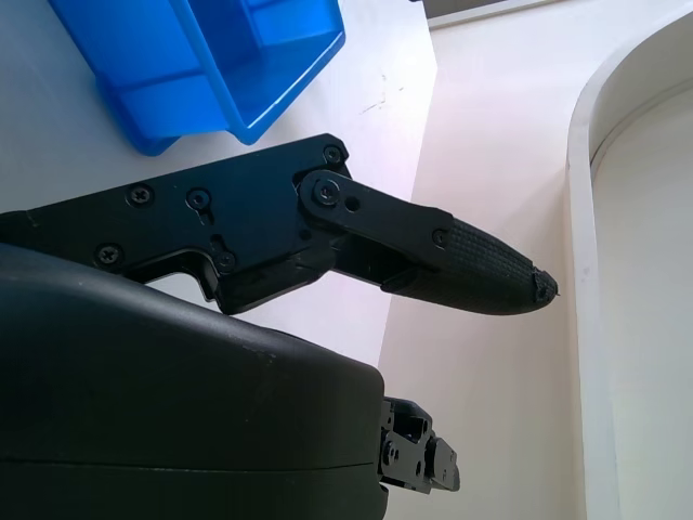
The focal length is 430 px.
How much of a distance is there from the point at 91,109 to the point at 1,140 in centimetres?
4.6

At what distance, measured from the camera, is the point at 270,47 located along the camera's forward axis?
0.314 m

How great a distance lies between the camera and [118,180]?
0.232 m

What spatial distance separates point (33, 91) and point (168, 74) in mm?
63

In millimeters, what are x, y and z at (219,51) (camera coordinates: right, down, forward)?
(-93, -143, 289)

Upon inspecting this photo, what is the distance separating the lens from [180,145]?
269 millimetres

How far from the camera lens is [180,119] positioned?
0.694 ft

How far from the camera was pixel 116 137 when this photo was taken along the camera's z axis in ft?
0.755

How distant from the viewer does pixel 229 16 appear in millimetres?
293

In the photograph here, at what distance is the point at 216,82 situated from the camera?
0.598 ft

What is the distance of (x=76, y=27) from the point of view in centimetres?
19.4

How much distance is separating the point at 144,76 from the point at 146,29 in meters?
0.025

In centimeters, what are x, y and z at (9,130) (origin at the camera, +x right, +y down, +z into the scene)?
(-15.3, -5.8, 18.6)

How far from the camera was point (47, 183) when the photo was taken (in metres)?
0.200

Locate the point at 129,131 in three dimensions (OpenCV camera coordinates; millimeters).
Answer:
(-121, -69, 226)
